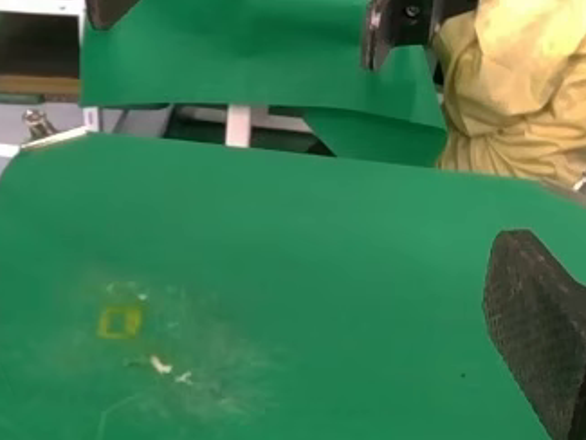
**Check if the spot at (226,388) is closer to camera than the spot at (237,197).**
yes

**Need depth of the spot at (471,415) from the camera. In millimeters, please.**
about 524 mm

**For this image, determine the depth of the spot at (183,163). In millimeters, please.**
about 712 mm

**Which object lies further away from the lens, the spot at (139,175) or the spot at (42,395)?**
the spot at (139,175)

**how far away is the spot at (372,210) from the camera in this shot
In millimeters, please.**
about 691 mm

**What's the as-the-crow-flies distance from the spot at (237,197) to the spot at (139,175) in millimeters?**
about 90 mm

